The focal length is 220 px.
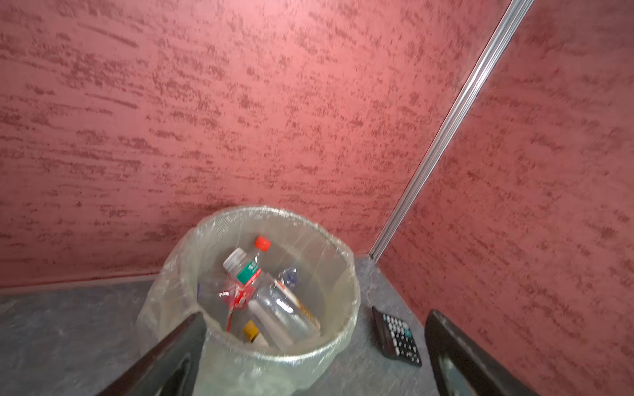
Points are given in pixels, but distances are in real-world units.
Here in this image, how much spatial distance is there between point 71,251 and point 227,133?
15.46 inches

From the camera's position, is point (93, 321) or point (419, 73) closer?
point (93, 321)

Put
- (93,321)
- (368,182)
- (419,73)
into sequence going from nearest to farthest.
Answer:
(93,321) < (419,73) < (368,182)

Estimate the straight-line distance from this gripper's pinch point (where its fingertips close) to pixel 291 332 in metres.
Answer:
0.331

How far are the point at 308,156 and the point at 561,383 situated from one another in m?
0.759

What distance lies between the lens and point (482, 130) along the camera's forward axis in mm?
663

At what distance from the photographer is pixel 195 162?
46.0 cm

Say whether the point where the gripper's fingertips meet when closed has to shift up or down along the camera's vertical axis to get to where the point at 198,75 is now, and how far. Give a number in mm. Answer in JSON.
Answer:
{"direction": "up", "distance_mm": 246}

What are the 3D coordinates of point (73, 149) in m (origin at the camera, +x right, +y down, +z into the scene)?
(-0.402, -0.074, 0.370)

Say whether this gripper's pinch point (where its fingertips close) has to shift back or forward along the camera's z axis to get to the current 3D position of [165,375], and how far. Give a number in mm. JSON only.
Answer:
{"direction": "back", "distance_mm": 24}

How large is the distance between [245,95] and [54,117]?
28.7cm

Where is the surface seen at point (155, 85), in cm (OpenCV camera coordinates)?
(-26.4, -17.2, 36.8)

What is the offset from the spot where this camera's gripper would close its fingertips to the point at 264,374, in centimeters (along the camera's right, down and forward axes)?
(-4.9, 11.7, 13.1)

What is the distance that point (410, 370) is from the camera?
1.912 ft

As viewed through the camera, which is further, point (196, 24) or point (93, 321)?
point (93, 321)

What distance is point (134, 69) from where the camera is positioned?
347 millimetres

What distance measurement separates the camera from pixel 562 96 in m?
0.526

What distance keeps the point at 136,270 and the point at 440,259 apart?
0.880m

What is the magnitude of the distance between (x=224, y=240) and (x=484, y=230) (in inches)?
27.58

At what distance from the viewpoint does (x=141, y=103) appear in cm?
37.3

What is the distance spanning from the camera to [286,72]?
0.438 metres

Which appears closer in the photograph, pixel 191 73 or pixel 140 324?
pixel 140 324

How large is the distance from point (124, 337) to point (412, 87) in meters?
0.834

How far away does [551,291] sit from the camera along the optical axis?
52.5 cm

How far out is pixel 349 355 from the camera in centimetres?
55.9

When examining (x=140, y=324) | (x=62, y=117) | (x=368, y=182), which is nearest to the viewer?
(x=140, y=324)

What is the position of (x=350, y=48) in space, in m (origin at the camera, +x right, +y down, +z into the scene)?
(0.075, -0.289, 0.464)
